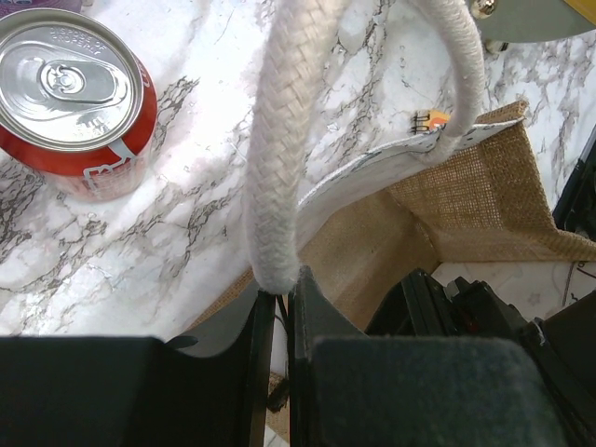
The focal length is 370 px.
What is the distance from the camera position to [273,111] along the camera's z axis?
7.1 cm

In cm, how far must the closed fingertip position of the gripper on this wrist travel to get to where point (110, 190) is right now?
11.3

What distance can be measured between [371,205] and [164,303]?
0.188 m

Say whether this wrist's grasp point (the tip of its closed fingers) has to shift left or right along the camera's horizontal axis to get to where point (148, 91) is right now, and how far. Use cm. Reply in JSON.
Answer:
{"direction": "left", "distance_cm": 5.7}

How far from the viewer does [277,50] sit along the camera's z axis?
0.225ft

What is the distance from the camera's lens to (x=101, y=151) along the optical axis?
0.142m

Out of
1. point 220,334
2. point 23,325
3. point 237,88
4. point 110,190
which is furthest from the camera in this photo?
point 237,88

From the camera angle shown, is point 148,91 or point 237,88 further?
point 237,88

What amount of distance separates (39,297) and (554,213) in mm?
524

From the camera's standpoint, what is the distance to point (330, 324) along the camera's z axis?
0.085 meters

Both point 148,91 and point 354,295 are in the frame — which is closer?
point 148,91

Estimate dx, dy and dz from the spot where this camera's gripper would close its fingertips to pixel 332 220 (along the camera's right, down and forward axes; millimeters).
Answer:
(34, -25, 160)

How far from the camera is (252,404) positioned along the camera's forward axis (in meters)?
0.060

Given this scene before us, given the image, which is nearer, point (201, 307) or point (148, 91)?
point (148, 91)

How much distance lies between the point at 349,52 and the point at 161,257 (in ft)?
0.789

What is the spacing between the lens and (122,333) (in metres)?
0.239

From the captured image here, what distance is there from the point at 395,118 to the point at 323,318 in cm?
29.9

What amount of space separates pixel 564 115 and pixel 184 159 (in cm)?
47.8

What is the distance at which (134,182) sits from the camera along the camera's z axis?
0.221 meters

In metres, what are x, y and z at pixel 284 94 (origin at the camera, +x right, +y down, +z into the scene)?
(-0.003, -0.026, 0.070)

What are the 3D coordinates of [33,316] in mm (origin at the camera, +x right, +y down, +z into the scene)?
(-163, 53, 219)

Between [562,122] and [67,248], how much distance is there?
0.557 m

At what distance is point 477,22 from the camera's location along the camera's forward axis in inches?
14.29

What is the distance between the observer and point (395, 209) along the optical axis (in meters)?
0.337

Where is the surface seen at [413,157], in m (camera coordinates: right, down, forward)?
(0.056, -0.036, 0.184)

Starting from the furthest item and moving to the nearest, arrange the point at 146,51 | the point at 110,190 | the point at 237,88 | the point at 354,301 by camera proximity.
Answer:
the point at 354,301, the point at 237,88, the point at 146,51, the point at 110,190

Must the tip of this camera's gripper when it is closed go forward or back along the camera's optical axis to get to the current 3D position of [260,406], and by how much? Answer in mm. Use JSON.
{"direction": "back", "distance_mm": 79}
